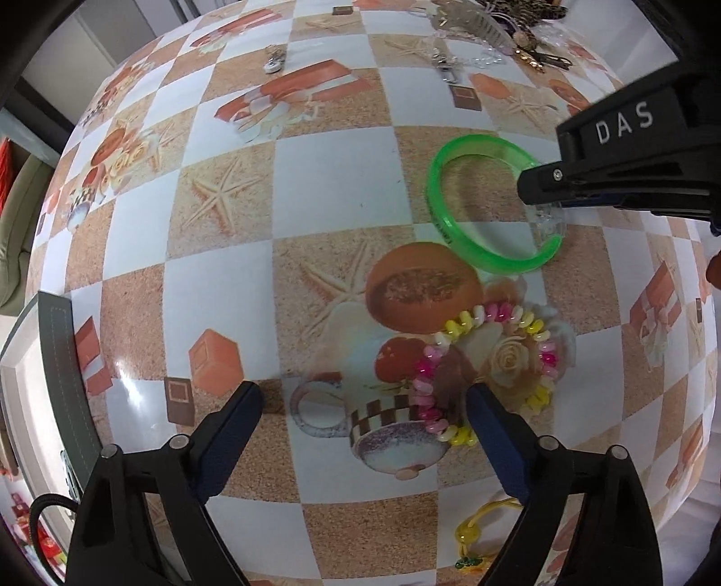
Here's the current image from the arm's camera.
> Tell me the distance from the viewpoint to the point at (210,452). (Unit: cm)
6.6
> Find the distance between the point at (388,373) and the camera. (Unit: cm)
11.7
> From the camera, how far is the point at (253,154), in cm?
13.1
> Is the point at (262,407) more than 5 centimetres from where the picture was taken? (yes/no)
yes
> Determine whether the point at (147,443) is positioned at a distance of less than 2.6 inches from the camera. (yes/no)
no
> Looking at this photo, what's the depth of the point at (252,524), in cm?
10.7
